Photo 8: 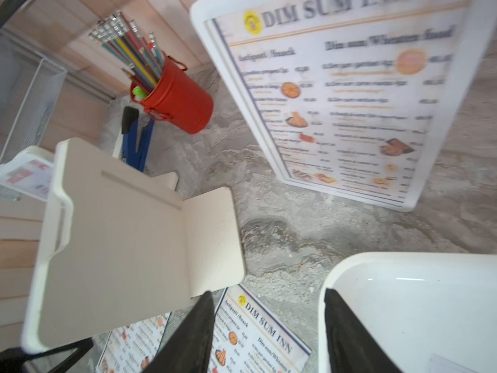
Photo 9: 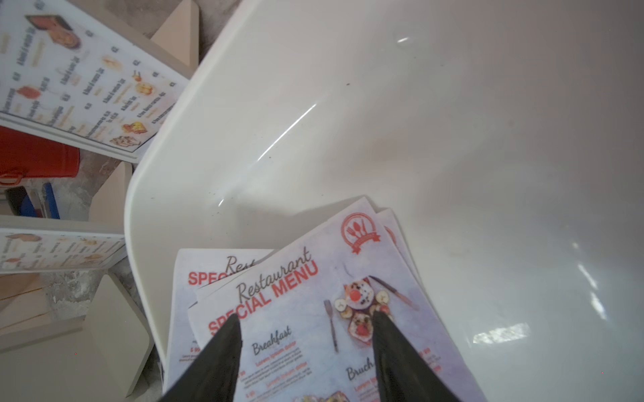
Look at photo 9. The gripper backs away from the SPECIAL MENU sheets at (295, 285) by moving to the right.
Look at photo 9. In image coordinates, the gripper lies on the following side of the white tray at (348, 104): left.
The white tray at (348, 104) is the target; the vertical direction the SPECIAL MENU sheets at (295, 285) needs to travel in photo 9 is up.
